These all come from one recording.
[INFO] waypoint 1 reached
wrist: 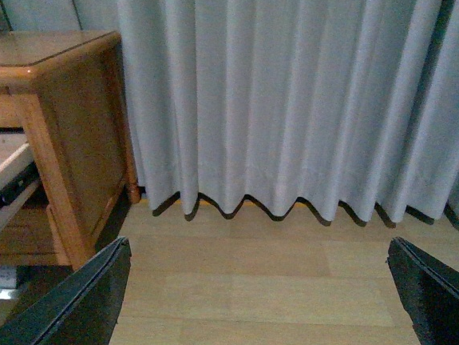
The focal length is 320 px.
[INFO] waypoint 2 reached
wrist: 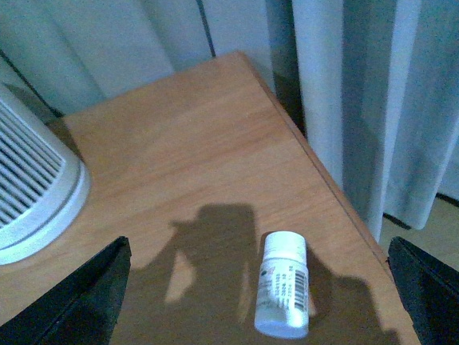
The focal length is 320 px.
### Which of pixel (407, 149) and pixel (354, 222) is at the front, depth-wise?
Pixel (354, 222).

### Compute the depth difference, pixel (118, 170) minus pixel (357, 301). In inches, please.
5.5 inches.

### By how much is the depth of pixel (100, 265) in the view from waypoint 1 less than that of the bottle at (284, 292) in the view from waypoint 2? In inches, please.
3.6 inches.

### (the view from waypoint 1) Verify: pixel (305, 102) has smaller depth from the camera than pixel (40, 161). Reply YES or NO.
NO.

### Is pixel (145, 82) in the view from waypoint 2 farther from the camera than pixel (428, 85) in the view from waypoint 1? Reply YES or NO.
NO.

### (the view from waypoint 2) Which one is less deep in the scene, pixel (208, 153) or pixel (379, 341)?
Pixel (379, 341).

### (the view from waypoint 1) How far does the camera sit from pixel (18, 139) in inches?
20.8 inches.

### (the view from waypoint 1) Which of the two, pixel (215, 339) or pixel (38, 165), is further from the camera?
Pixel (215, 339).

